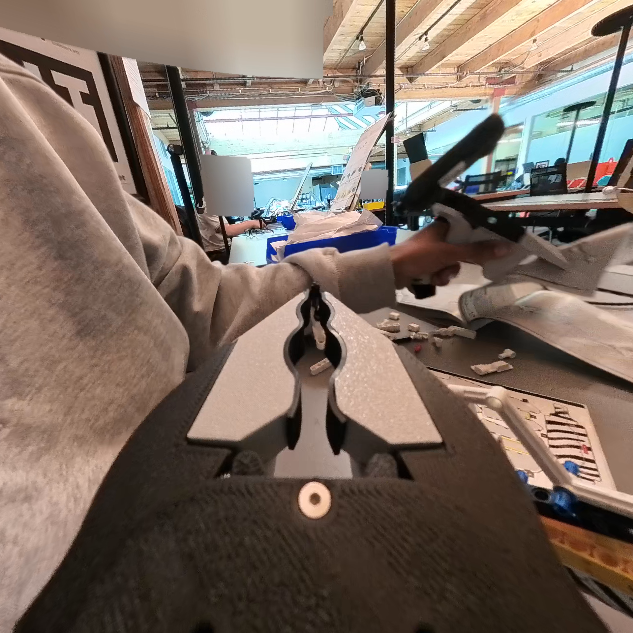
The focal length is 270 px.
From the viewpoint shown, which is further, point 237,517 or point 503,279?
point 503,279

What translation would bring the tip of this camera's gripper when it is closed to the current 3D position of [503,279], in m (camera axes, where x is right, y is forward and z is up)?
(0.215, 0.152, 0.029)

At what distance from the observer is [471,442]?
64 millimetres

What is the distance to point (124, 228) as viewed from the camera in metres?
0.227

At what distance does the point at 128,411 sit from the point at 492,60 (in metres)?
7.625

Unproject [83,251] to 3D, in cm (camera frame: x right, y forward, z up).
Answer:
(-16.4, 18.6, 4.6)

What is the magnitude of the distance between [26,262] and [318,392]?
235 millimetres

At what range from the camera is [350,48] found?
4586 mm

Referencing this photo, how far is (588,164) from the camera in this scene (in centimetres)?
323.6

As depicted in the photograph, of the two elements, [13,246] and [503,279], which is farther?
[503,279]

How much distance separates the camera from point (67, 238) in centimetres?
17.9

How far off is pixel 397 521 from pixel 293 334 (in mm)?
64

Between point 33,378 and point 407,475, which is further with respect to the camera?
point 33,378

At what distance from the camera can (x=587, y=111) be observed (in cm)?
432.7

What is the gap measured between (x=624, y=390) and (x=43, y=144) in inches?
18.69

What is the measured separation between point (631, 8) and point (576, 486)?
11.931ft

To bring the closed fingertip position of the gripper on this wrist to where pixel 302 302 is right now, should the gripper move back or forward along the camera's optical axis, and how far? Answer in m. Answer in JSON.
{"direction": "back", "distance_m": 0.033}

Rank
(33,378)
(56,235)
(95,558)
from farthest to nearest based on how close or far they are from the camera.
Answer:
(56,235) → (33,378) → (95,558)

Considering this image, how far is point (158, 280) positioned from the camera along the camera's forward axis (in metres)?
0.279

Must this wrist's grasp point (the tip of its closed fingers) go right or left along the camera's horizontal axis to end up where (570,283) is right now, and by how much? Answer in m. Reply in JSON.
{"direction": "right", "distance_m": 0.270}

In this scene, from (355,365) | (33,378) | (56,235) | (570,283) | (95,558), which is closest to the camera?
(95,558)

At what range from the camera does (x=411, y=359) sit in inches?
3.49

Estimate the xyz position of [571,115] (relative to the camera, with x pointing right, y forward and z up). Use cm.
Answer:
(450.2, 468.2, 353.7)

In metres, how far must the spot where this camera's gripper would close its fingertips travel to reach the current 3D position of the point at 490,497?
0.117

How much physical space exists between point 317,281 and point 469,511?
0.883 ft

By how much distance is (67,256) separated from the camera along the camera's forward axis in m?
0.179

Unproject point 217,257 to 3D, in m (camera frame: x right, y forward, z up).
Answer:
(-0.817, 2.182, 0.484)
